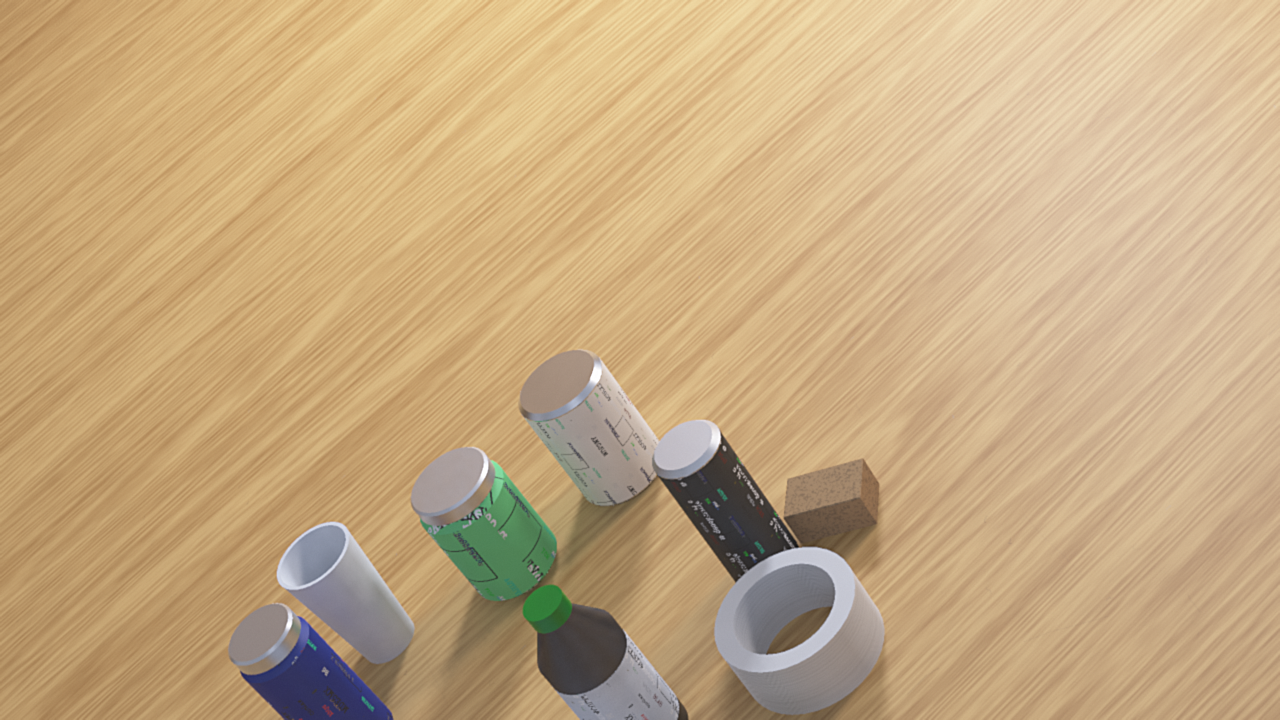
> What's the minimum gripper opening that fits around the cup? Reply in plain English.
0.2 feet wide.
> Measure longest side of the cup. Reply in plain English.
0.4 feet end to end.
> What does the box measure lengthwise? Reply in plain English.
I make the box about 0.2 feet.
